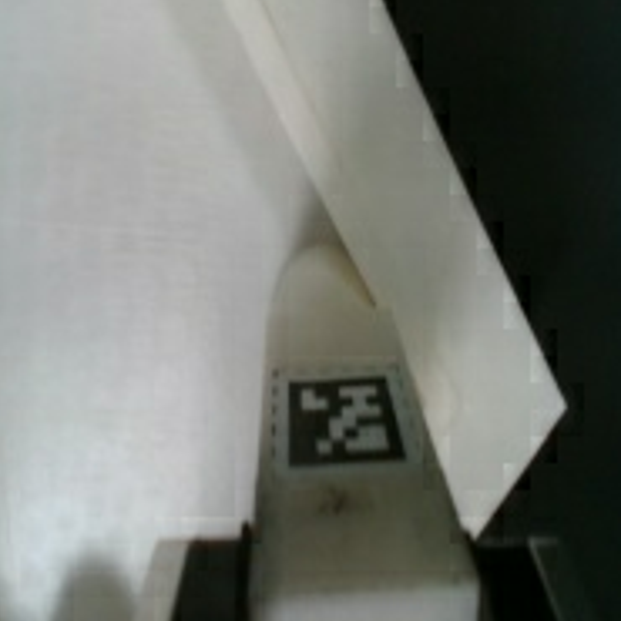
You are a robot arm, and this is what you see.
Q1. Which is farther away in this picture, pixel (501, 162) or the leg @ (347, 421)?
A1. Pixel (501, 162).

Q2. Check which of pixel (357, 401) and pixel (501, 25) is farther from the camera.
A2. Pixel (501, 25).

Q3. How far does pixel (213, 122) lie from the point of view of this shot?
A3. 5.9 inches.

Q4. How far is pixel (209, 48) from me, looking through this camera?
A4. 5.7 inches.

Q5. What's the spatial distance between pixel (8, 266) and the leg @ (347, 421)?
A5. 4.6 inches.

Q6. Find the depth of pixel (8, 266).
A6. 6.1 inches.

